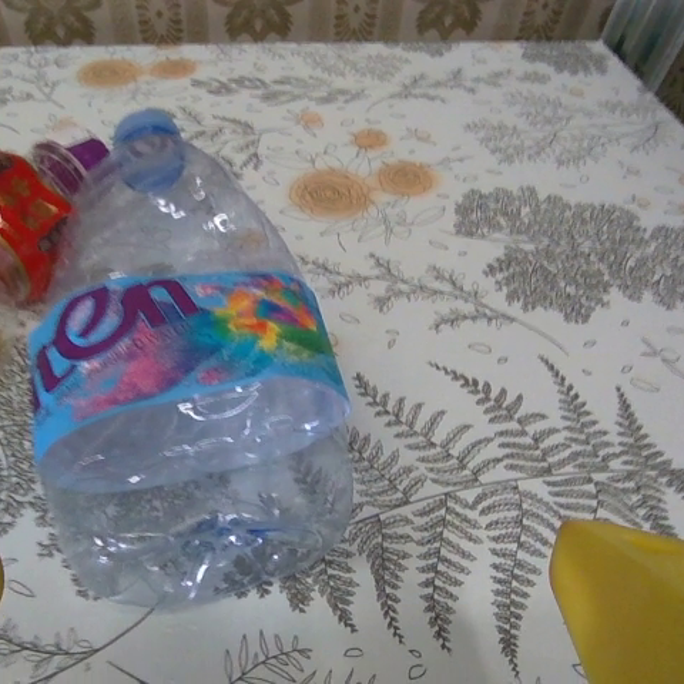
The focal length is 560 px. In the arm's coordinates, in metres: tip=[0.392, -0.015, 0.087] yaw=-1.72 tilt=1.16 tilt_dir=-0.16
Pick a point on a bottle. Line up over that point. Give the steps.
Bottle: at (194, 462)
Going straight down, the gripper lands at: (274, 655)
Offset right in the picture ≈ -0.019 m
Offset up in the picture ≈ 0.035 m
Picture right, in the arm's axes = (cos(yaw), sin(yaw)) = (cos(-1.72), sin(-1.72)) = (-0.149, -0.989)
Picture up, in the arm's axes = (-sin(yaw), cos(yaw)) = (0.989, -0.149)
Move = offset right · picture right + offset up · picture up = -0.019 · (-0.149, -0.989) + 0.035 · (0.989, -0.149) = (0.037, 0.014) m
New position = tip + move = (0.392, -0.015) + (0.037, 0.014) = (0.429, -0.001) m
Distance to move = √(0.037² + 0.014²) = 0.040 m
Lined up before the move (within 0.02 m)? 0.040 ≥ 0.02, so no
